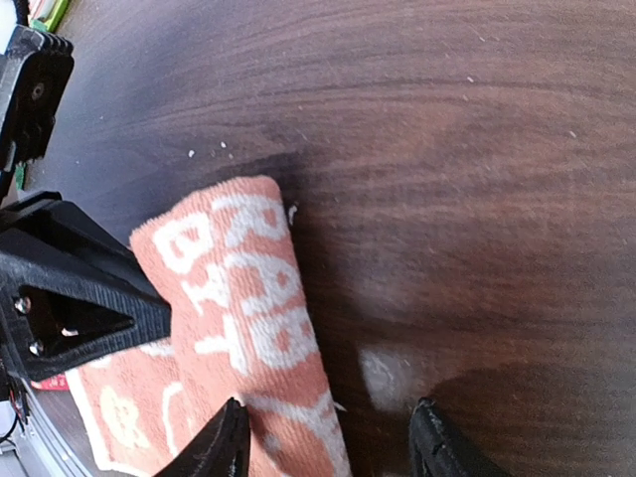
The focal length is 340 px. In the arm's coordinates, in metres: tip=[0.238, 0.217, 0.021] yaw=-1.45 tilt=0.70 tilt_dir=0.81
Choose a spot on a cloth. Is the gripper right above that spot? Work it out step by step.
Cloth: at (217, 257)
Going straight down, the gripper lands at: (328, 416)
Offset right in the image ≈ -0.027 m
Offset up in the image ≈ 0.049 m
Image right, in the arm's axes = (cos(yaw), sin(yaw)) = (cos(-1.45), sin(-1.45)) = (0.121, -0.993)
Image up, in the arm's axes = (-sin(yaw), cos(yaw)) = (0.993, 0.121)
Move = offset right × image right + offset up × image up = -0.027 × (0.121, -0.993) + 0.049 × (0.993, 0.121) = (0.045, 0.033) m
Goal = tip + move = (0.238, 0.217) + (0.045, 0.033) = (0.283, 0.250) m
Length of the move = √(0.045² + 0.033²) = 0.056 m
Lined up (within 0.02 m)? 0.056 ≥ 0.02, so no
